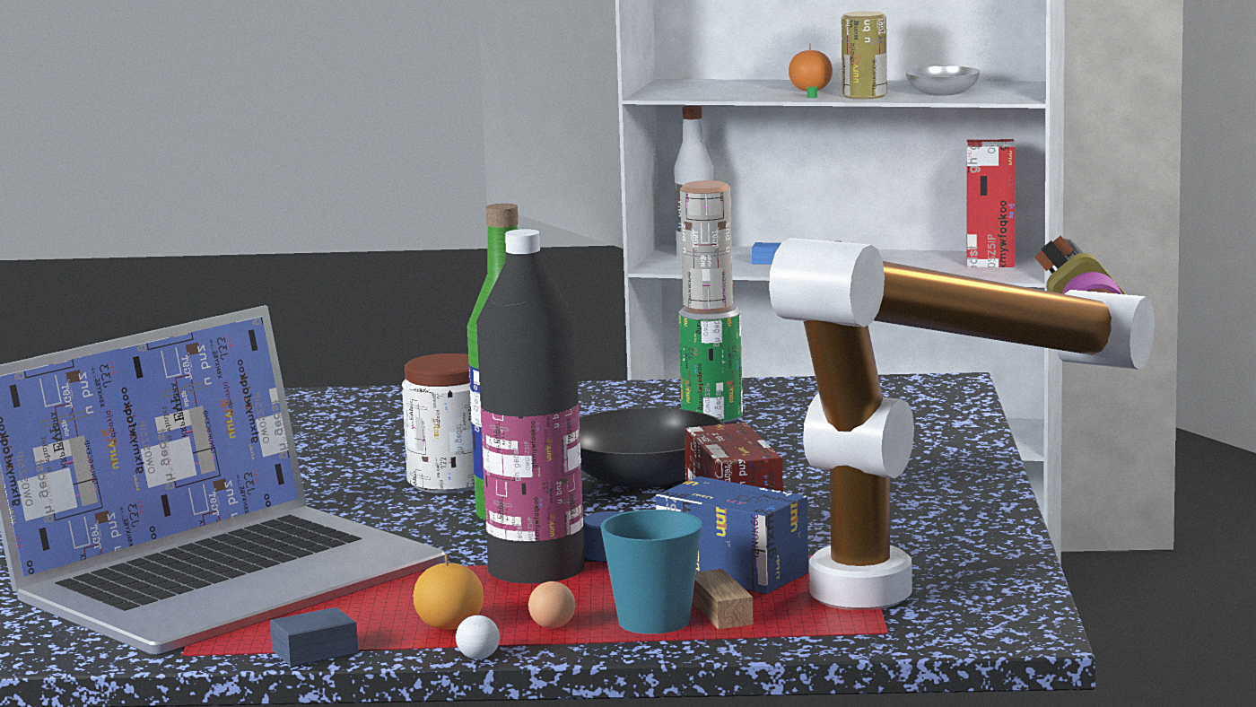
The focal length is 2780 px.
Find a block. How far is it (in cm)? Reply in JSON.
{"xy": [314, 636], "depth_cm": 230.3}
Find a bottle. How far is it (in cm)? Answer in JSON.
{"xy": [529, 422], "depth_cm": 244.8}
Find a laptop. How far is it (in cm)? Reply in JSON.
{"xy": [171, 490], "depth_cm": 259.7}
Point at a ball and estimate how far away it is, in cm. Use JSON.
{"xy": [477, 637], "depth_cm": 228.7}
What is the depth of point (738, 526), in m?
2.44
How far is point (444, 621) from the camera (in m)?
2.35
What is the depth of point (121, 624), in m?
2.38
